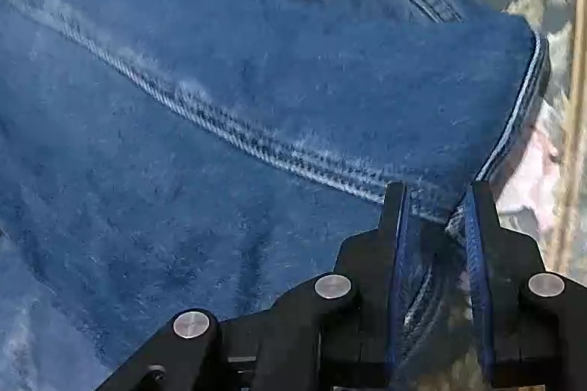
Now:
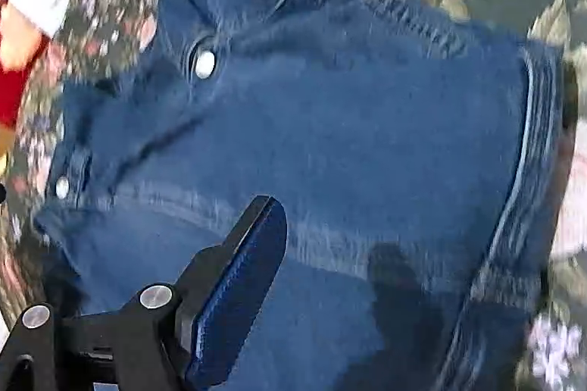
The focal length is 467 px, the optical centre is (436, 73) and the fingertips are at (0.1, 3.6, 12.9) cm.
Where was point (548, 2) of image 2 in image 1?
out of view
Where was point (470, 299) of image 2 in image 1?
[445, 234]
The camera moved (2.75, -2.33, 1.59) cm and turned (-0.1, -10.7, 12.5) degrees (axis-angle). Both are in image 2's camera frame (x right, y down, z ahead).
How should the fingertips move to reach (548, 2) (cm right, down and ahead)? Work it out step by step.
In image 1: out of view, so can't triangulate
Depth by eye ≈ 20.5 cm
Right of the camera ≈ 5.1 cm
Down from the camera ≈ -3.2 cm
Offset = (right, down, depth) - fingertips = (5.1, -3.2, 20.5) - (0.1, 3.6, 12.9) = (5.0, -6.8, 7.6) cm
Between the fingers? no
